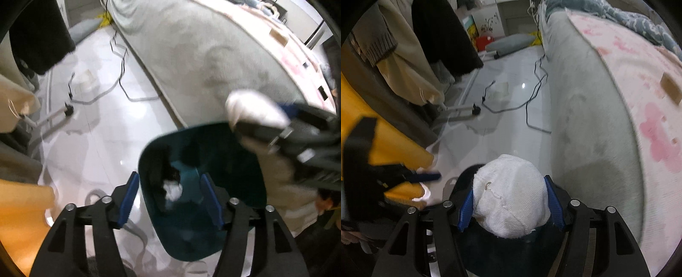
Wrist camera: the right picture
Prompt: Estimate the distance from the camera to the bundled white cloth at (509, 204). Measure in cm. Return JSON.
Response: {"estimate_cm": 8.4}

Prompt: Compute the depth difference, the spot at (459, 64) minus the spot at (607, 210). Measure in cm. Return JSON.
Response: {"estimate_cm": 32.7}

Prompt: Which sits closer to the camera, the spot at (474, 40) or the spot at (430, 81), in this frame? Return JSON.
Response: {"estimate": "spot at (430, 81)"}

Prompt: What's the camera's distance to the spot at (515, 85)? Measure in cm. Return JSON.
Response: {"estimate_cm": 74.9}

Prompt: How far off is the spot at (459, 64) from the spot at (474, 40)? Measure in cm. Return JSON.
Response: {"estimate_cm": 100.9}

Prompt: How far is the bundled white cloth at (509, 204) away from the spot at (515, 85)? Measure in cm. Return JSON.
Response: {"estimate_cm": 77.5}

